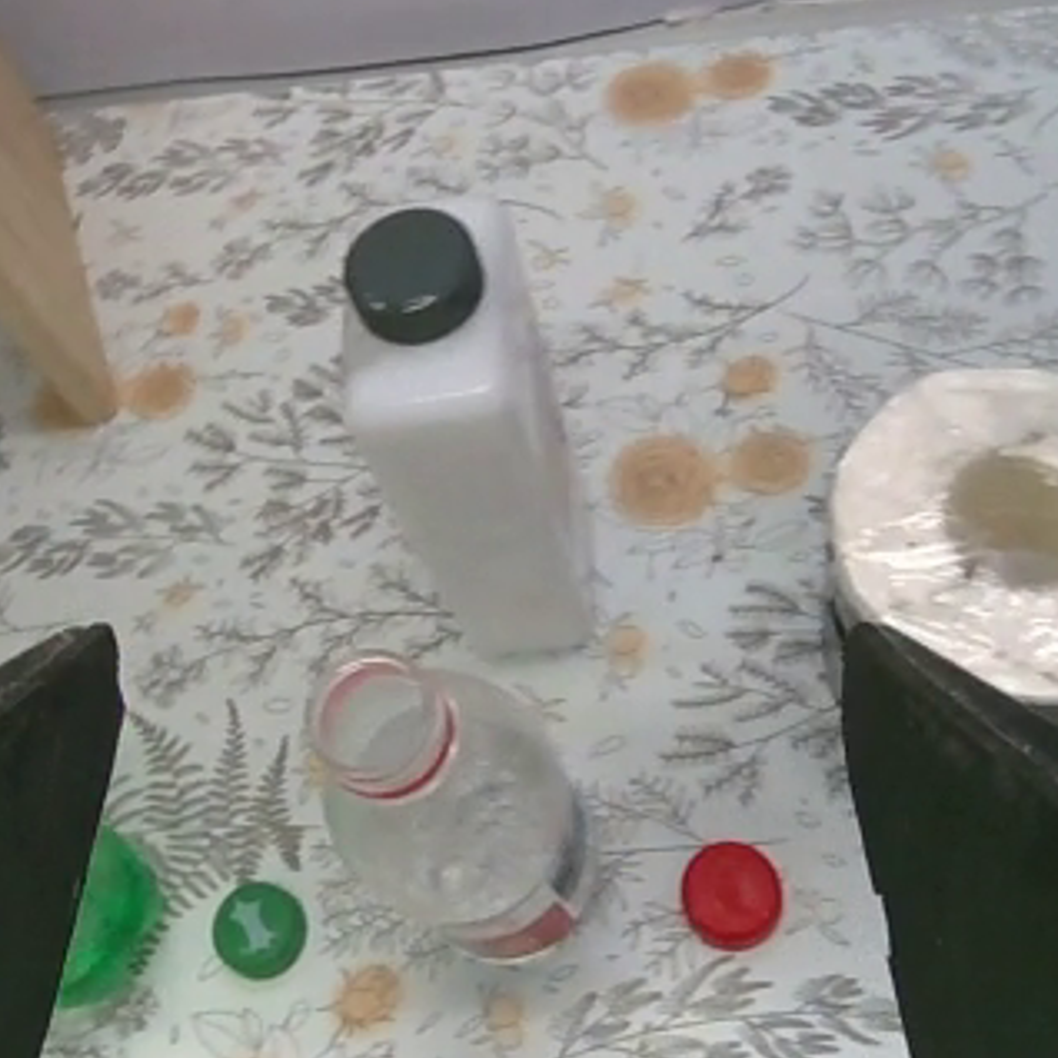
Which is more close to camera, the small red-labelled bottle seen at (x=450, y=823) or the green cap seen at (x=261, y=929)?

The small red-labelled bottle is closer.

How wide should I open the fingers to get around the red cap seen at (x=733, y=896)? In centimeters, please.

roughly 3.2 centimeters

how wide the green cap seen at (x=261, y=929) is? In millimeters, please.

Around 29 millimeters, I'd say.

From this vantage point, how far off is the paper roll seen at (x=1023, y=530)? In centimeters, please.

Roughly 34.6 centimeters from the viewpoint.

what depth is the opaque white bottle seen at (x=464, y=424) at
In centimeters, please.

Estimated at 33.7 centimeters.

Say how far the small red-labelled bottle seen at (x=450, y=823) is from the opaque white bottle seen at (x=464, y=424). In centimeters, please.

Roughly 10.0 centimeters in a straight line.

